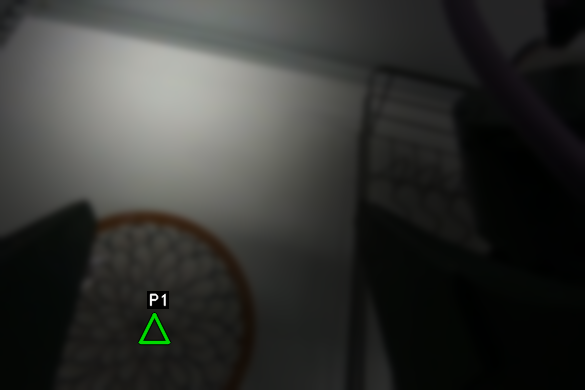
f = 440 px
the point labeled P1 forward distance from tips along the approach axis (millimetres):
58
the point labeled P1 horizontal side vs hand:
left
